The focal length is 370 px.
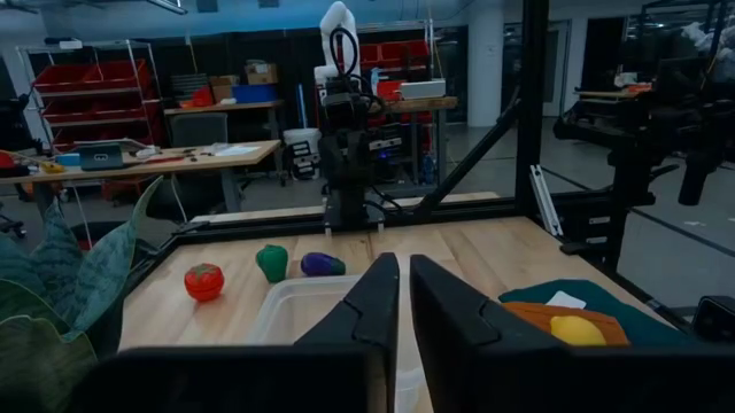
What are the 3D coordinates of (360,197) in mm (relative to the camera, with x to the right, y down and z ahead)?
(-21, -27, 773)

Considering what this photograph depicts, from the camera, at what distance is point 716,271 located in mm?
2084

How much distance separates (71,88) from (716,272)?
22.664 ft

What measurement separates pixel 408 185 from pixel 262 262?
3207mm

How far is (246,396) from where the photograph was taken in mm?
36

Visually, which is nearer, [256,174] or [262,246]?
[262,246]

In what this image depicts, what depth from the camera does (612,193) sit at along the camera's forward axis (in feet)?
2.621

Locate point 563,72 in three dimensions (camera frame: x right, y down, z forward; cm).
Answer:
(266.1, -190.3, 508.0)

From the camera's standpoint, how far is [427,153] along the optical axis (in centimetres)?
408.6

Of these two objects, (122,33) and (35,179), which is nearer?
(35,179)

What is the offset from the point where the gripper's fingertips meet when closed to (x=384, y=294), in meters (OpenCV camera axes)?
(-0.007, -0.001, -0.031)

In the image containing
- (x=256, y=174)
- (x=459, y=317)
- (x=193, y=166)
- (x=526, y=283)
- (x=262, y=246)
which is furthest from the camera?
(x=256, y=174)

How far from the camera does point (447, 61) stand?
5.255 meters

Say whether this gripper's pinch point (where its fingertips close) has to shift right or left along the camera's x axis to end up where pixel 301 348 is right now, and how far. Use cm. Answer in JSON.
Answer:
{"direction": "left", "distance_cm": 1.7}

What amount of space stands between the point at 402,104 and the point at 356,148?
77.71 inches

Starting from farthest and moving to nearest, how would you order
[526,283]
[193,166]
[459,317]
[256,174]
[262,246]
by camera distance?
[256,174] > [193,166] > [262,246] > [526,283] > [459,317]

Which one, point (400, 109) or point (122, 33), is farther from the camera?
point (122, 33)

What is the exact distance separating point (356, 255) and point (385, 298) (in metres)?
0.611

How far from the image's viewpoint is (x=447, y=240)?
2.355ft

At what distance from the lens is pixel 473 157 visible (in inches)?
30.19

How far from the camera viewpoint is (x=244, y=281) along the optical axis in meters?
0.618

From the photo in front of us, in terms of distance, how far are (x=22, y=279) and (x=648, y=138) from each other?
897 mm

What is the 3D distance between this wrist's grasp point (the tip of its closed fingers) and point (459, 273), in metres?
0.509

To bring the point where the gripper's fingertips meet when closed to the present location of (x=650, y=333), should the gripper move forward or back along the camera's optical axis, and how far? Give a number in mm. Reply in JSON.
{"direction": "forward", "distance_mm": 300}

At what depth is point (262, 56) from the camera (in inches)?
203.03

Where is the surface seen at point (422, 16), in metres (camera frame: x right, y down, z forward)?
(0.712, -2.660, 5.059)

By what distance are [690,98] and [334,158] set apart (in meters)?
0.638
